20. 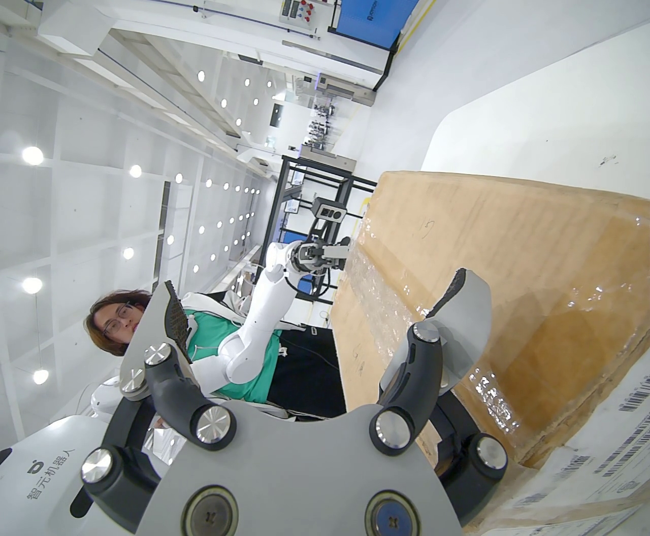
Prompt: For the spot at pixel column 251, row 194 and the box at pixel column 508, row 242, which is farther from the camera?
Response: spot at pixel column 251, row 194

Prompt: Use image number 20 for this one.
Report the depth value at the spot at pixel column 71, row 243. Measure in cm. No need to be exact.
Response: 315

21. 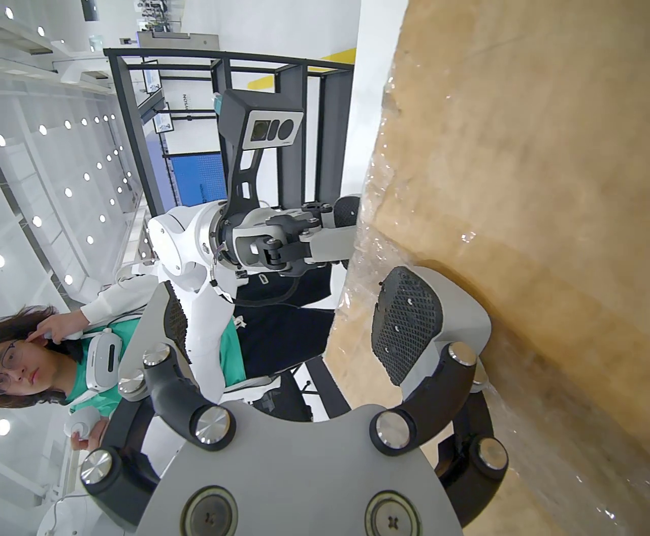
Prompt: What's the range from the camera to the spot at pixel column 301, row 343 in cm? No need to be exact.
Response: 89

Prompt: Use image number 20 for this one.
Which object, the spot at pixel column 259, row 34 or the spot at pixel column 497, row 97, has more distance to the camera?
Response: spot at pixel column 259, row 34

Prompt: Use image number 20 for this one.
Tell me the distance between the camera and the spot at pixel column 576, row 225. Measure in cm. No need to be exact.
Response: 9

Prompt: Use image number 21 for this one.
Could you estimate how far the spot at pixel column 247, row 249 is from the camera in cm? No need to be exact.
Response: 20

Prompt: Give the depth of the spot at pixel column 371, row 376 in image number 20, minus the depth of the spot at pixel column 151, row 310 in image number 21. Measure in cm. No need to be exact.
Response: 12

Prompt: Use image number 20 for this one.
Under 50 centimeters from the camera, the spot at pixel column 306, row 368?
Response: Nope

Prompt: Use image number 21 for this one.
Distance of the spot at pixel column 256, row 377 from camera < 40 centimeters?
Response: Nope

